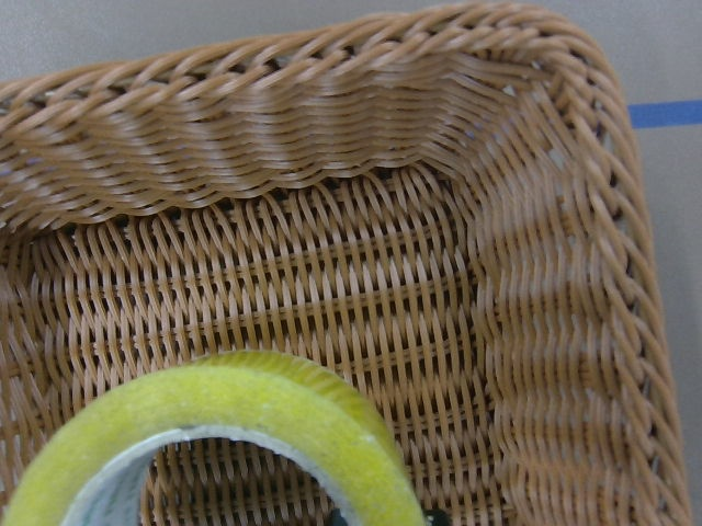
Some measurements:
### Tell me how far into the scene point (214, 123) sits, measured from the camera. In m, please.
Approximately 0.157 m.

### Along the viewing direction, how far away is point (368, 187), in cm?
Looks like 19.5 cm.

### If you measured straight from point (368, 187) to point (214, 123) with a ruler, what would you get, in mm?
Around 64 mm.

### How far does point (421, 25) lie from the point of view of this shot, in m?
About 0.144 m.

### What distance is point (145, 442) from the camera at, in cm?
Depth: 12.9 cm.

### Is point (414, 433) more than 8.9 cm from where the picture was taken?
yes

